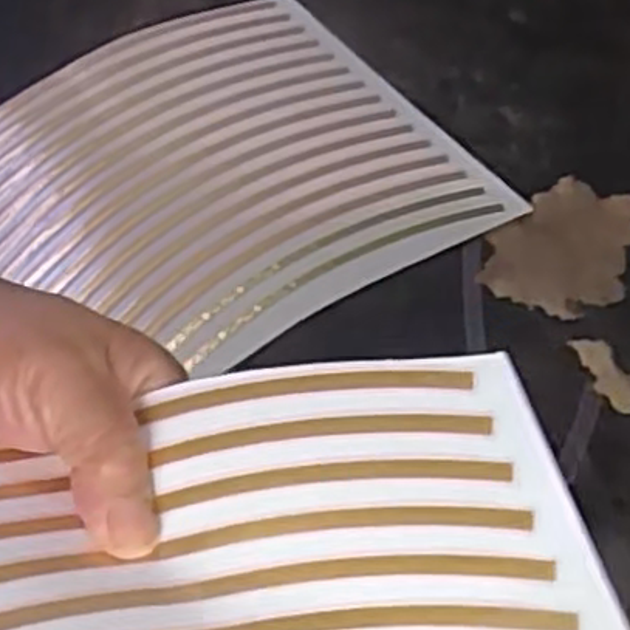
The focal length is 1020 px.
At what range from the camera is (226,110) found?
21.38 inches

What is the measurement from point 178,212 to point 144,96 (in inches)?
3.08

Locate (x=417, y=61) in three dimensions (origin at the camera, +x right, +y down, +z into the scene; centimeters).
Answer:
(5.7, -14.3, 57.2)

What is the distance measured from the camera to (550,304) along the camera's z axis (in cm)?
49.2

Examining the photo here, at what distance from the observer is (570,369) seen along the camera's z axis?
0.480 metres

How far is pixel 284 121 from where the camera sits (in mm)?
541

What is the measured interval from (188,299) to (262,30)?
17.7cm

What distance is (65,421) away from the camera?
290 millimetres

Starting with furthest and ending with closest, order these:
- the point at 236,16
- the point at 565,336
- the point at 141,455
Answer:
the point at 236,16, the point at 565,336, the point at 141,455

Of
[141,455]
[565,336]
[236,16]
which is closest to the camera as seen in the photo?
[141,455]

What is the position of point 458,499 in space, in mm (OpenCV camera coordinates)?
(38, 49, 290)

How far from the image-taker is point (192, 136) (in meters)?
0.533

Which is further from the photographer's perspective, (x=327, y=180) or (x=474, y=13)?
(x=474, y=13)

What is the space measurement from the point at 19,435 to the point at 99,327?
0.040 metres

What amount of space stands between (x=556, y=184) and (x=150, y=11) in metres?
0.248

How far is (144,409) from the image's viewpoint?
0.312 metres

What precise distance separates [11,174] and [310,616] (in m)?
0.325

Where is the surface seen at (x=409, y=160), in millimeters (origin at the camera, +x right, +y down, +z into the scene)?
(48, -80, 526)

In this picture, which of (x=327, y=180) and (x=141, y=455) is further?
(x=327, y=180)

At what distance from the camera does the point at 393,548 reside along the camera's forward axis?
29.1 cm

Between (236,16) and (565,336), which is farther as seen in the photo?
(236,16)

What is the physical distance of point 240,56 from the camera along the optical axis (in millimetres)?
563

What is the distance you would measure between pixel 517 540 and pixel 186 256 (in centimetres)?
26.2
